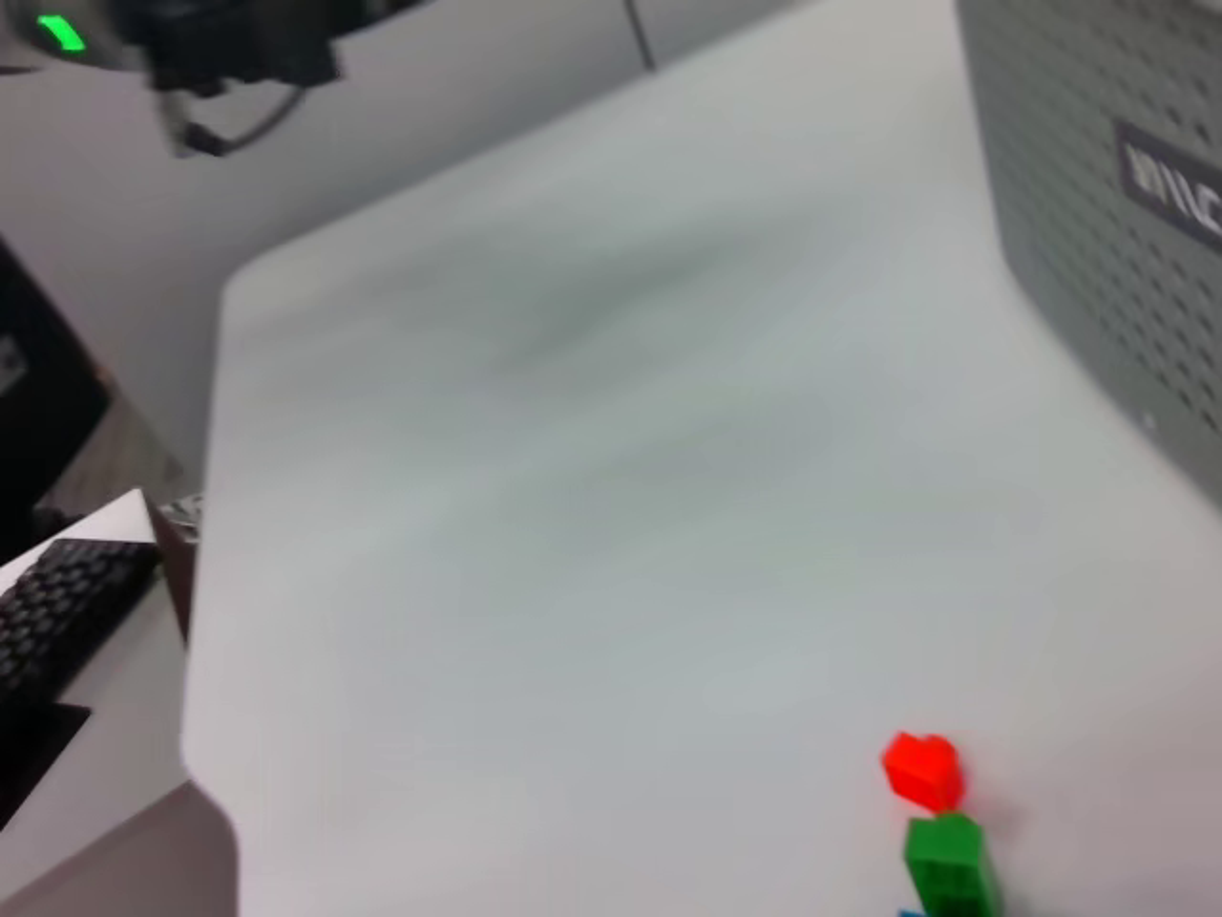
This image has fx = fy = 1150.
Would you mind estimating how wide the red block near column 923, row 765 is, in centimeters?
about 2 cm

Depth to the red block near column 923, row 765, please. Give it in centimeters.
about 28 cm

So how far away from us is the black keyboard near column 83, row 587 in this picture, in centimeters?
about 82 cm

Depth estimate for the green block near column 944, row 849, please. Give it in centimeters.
about 25 cm

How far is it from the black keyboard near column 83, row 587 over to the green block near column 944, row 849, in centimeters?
about 73 cm

